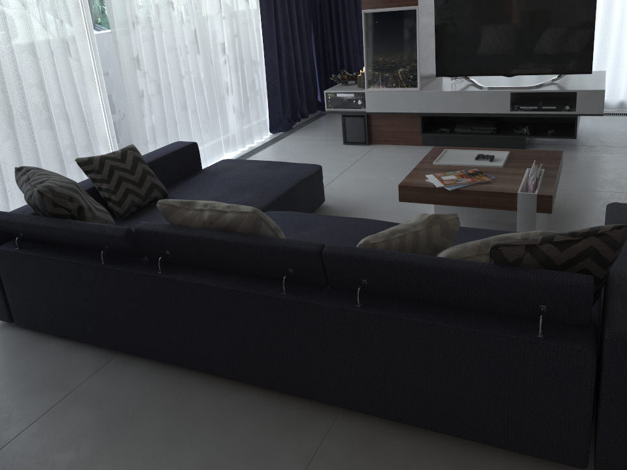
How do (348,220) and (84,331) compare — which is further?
(348,220)

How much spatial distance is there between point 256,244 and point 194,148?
208 cm

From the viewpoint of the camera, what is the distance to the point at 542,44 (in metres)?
4.50

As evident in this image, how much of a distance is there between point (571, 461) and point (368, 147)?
3777 millimetres

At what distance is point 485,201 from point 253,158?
8.81 ft

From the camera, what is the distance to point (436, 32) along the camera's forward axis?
481 cm

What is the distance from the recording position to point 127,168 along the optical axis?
3.24 m

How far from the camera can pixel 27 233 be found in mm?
2577

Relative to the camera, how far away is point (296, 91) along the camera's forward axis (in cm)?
629

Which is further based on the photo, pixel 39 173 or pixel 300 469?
pixel 39 173

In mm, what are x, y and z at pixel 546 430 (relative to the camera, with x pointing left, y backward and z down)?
(-684, -1759, 569)

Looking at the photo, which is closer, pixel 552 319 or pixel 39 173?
pixel 552 319

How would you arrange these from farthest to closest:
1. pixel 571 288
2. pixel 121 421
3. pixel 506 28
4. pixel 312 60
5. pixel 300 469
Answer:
pixel 312 60 → pixel 506 28 → pixel 121 421 → pixel 300 469 → pixel 571 288

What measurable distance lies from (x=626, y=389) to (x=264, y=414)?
1.17 metres

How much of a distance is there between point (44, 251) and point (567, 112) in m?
3.82

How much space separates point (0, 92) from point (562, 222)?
335cm

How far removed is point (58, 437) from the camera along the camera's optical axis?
2126 millimetres

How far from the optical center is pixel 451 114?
4.84m

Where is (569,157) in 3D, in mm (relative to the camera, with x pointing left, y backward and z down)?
(-1985, -4460, -599)

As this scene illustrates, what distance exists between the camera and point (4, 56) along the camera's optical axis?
10.8 feet

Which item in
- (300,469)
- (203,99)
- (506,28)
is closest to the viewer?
(300,469)

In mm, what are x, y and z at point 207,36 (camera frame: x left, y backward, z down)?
(983, -5210, -1842)

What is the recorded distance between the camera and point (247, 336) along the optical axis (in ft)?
7.05
